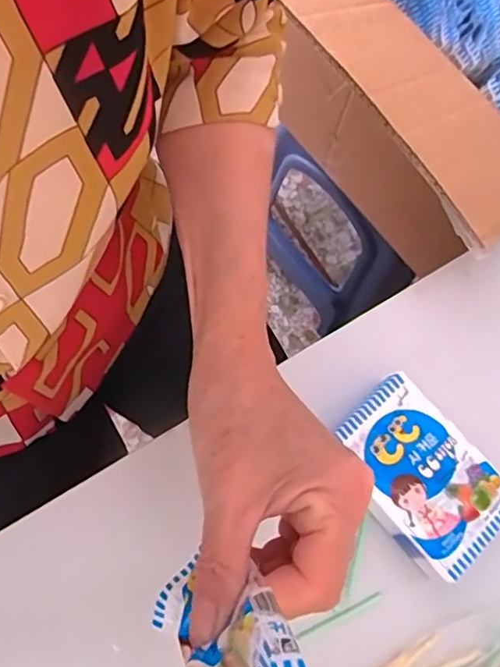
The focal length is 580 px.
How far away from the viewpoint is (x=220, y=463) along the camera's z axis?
0.778 feet

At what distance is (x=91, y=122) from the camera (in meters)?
0.23

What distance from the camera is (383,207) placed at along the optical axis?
2.121ft

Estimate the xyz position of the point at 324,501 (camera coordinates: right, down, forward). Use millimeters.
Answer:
(28, 64, 226)

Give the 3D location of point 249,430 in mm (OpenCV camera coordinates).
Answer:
(0, 39, 238)

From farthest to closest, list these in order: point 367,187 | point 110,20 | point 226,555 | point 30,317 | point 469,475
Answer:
point 367,187 → point 469,475 → point 30,317 → point 226,555 → point 110,20

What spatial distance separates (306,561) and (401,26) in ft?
1.31

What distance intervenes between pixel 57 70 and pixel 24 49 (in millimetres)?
14

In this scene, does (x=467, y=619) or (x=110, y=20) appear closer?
(x=110, y=20)

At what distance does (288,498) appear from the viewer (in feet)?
0.77

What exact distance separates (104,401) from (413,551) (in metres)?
0.33

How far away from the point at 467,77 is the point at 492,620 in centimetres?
38.1

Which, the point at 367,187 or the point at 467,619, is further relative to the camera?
the point at 367,187

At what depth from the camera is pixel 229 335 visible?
262 mm

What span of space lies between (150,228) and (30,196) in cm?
20.4

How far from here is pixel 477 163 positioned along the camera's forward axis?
15.95 inches

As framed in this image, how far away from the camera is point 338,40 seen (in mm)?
387

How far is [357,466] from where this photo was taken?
0.24 metres

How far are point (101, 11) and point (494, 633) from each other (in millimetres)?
384

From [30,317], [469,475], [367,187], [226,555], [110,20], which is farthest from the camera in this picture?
[367,187]

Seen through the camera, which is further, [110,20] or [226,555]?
[226,555]

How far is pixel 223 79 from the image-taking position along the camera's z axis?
1.013ft

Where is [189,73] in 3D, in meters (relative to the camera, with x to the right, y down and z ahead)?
(-0.033, -0.141, 0.310)
